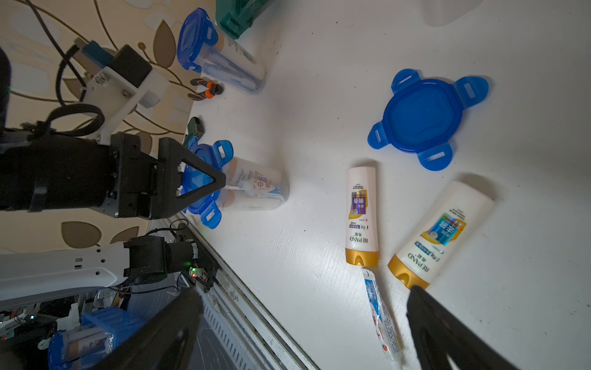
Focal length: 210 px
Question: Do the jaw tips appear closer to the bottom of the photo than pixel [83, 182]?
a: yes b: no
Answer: a

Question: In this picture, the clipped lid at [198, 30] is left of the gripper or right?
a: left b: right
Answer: a

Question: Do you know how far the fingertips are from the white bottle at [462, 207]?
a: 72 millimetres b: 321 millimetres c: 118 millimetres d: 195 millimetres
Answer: d

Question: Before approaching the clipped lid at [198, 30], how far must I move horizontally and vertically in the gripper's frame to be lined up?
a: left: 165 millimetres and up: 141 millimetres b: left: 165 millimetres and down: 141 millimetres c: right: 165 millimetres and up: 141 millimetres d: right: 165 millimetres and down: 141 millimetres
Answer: a

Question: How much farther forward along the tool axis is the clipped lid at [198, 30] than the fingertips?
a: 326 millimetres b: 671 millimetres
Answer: a

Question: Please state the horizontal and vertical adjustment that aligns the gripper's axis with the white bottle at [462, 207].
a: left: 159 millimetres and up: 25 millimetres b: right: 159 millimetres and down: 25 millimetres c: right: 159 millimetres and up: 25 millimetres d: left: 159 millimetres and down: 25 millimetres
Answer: b

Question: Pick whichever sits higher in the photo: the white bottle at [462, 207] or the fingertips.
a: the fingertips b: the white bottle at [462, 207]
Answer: b

